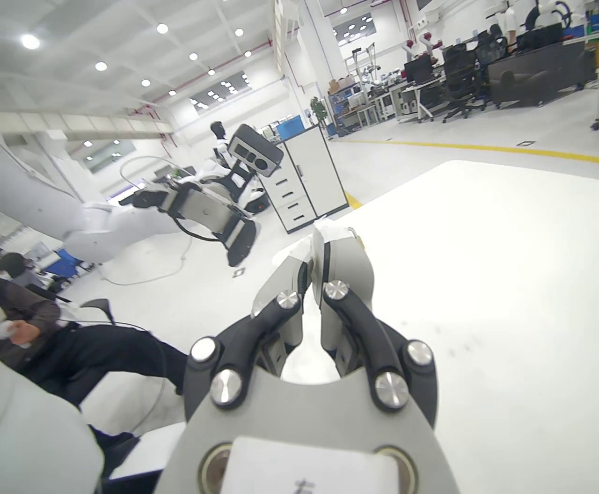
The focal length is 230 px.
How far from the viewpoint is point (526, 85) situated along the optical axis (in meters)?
2.65

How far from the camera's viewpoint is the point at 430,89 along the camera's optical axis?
12.703ft

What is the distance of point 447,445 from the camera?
6.88 inches

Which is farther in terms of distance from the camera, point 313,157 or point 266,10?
point 266,10

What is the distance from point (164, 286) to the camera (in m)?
2.65

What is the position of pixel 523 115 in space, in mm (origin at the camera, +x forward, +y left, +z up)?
(2555, -2727, 1464)

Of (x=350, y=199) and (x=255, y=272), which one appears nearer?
(x=255, y=272)

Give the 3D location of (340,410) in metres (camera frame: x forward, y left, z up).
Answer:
(0.052, -0.009, -0.043)

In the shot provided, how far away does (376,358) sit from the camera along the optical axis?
0.06 metres

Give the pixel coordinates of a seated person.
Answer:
[27,317]

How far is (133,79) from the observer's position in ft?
15.80

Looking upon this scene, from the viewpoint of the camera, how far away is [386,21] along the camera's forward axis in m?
5.47

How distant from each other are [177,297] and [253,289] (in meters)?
1.00

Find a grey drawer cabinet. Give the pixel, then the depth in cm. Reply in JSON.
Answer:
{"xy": [305, 182], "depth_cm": 222.6}

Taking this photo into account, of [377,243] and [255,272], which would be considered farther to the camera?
[255,272]

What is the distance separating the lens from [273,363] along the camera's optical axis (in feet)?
0.26

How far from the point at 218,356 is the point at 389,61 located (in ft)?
25.35

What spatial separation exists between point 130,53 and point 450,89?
19.691ft

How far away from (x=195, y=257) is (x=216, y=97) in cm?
502.9
